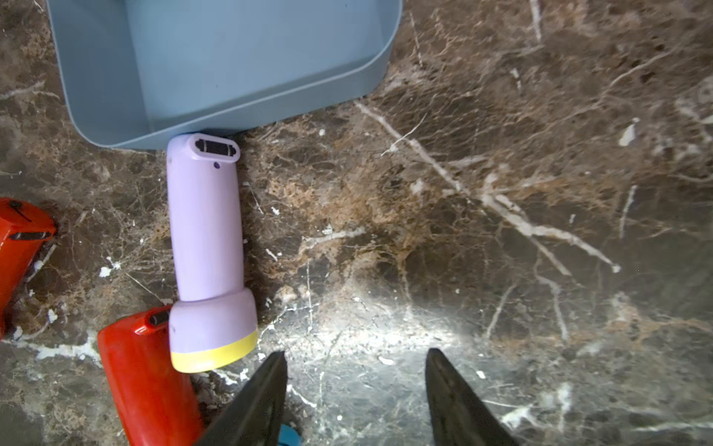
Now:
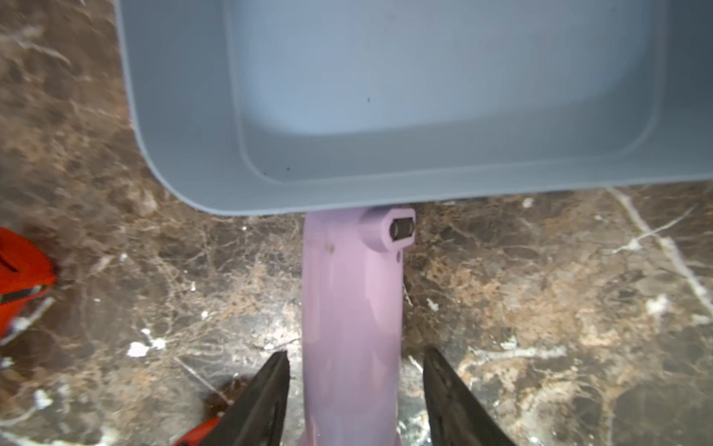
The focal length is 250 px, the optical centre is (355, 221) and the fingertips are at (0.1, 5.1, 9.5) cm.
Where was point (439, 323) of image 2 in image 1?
[281, 223]
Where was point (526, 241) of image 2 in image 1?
[325, 157]
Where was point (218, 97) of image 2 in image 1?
[130, 101]
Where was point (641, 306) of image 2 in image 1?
[407, 189]
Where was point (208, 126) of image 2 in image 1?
[123, 116]
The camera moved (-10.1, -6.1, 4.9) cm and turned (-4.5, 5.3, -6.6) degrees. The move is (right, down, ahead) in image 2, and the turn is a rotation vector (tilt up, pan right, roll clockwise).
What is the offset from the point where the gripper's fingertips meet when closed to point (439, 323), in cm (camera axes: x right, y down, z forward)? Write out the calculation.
In image 1: (281, 223)
Lens distortion: small
Without the rotation = (281, 223) rotated by (4.5, -5.3, 6.6) degrees = (256, 193)
Parallax in x = 256 - 439 = -183 px
Pixels from centre = 256 - 355 = -99 px
Depth = (focal length * move right - pixels from centre * move ahead) / parallax = (250 * (-10.1) - (-99) * 4.9) / (-183) = (-2525 - (-485.1)) / (-183) = -2039.9 / (-183) = 11.1 cm
Right of the camera ≈ 3.7 cm
Down from the camera ≈ 4.2 cm
From the fingertips = (right, down, depth) - fingertips = (3.7, 4.2, 11.1) - (0.1, 5.1, 9.5) = (3.6, -0.9, 1.6) cm
Between the fingers? no
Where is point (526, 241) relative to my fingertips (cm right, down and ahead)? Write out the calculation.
In image 1: (325, 157)
Lens distortion: small
Without the rotation = (325, 157) rotated by (4.5, -5.3, 6.6) degrees = (309, 130)
Parallax in x = 309 - 526 = -217 px
Pixels from centre = 309 - 355 = -46 px
Depth = (focal length * move right - pixels from centre * move ahead) / parallax = (250 * (-10.1) - (-46) * 4.9) / (-217) = (-2525 - (-225.4)) / (-217) = -2299.6 / (-217) = 10.6 cm
Right of the camera = (x - centre x) * depth / focal length = (526 - 355) * 10.6 / 250 = 7.3 cm
Down from the camera = (y - centre y) * depth / focal length = (241 - 221) * 10.6 / 250 = 0.8 cm
From the fingertips = (right, down, depth) - fingertips = (7.3, 0.8, 10.6) - (0.1, 5.1, 9.5) = (7.2, -4.3, 1.1) cm
Between the fingers? no
